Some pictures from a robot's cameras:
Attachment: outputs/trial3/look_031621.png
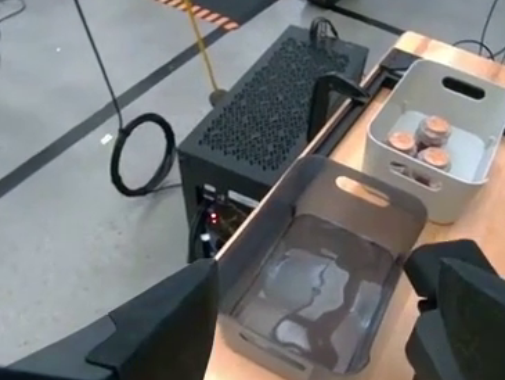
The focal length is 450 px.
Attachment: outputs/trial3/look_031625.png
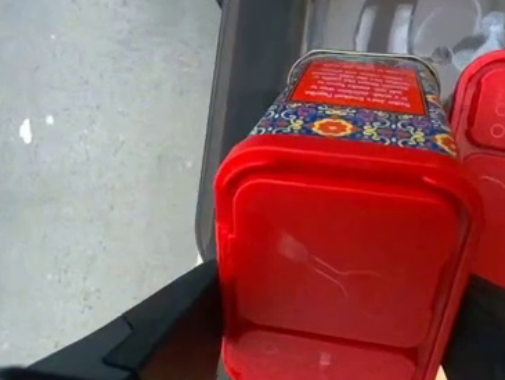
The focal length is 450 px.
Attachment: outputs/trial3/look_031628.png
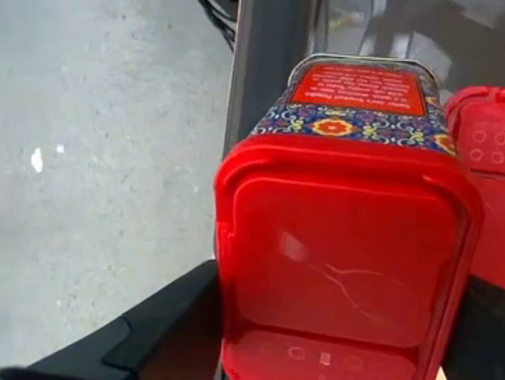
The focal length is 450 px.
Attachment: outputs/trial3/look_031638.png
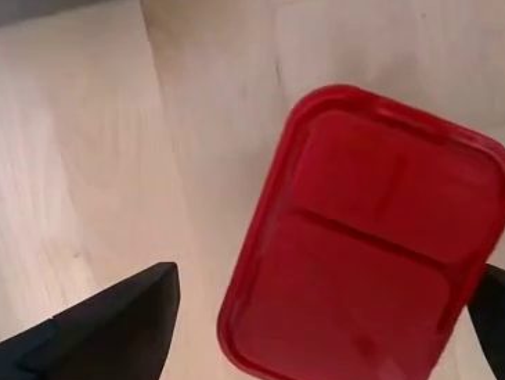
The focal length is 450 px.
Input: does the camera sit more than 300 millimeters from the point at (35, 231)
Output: no
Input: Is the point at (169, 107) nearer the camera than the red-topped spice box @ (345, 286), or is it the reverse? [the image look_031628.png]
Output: the red-topped spice box @ (345, 286)
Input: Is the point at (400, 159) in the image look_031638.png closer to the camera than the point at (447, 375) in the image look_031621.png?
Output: yes
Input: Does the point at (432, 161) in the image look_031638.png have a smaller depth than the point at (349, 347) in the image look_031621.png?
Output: yes
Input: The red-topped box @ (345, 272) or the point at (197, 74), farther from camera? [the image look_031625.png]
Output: the point at (197, 74)
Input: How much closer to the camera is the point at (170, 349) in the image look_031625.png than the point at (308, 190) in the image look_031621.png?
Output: 412 millimeters
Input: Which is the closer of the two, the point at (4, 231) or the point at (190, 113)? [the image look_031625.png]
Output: the point at (190, 113)
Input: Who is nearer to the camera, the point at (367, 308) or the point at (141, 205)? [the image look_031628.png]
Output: the point at (367, 308)
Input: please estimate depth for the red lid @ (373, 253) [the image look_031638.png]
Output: 92 millimeters
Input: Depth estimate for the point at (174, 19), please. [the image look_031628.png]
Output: 1176 millimeters
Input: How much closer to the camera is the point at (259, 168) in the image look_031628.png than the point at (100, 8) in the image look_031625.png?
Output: 1112 millimeters
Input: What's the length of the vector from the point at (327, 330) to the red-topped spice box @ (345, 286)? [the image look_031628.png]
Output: 12 millimeters
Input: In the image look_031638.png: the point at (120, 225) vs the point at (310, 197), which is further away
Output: the point at (120, 225)
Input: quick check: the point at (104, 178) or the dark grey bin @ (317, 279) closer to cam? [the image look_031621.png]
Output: the dark grey bin @ (317, 279)
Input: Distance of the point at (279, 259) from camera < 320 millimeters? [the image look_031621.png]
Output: no
